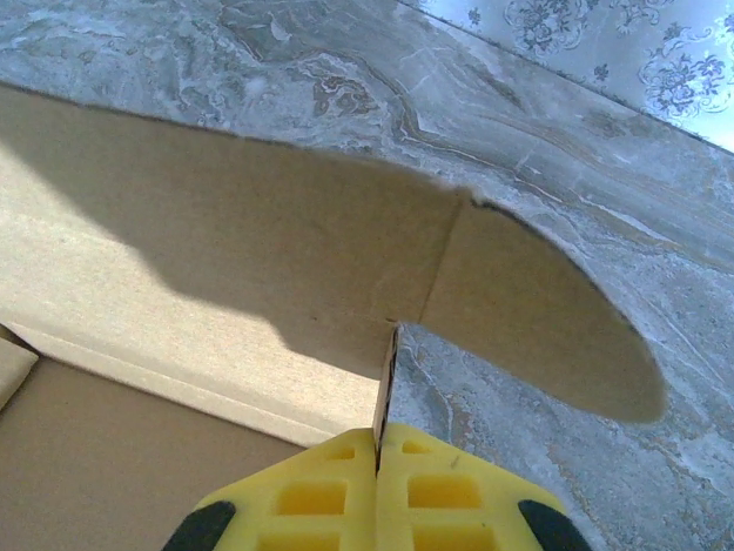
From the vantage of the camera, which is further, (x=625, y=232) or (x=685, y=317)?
(x=625, y=232)

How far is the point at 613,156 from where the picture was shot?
1.118 ft

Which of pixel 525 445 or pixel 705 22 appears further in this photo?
pixel 705 22

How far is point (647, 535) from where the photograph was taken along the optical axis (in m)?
0.222

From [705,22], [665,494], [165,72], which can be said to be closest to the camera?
[665,494]

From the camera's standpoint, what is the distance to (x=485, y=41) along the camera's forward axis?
0.398 m

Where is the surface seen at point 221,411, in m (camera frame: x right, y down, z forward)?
(-0.069, 0.064, 0.216)

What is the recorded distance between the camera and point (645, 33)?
327mm

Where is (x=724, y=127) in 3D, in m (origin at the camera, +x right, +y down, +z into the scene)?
(0.269, -0.112, 0.341)

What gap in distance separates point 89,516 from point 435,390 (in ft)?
0.585

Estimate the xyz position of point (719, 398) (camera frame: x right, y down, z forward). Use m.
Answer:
(0.200, 0.070, 0.256)

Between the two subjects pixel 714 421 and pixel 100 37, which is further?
pixel 100 37

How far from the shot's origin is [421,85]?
370 mm

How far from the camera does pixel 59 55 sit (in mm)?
369

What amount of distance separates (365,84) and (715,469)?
341mm

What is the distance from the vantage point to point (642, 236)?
307 millimetres

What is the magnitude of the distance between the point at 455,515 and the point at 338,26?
1.393 ft

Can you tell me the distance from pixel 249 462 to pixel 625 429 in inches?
7.86

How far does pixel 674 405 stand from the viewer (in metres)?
0.253

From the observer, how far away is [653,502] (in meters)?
0.229

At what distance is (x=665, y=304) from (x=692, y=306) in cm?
1.8

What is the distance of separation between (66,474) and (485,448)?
208 mm

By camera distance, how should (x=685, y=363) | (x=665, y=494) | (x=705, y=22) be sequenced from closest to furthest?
(x=665, y=494) → (x=685, y=363) → (x=705, y=22)
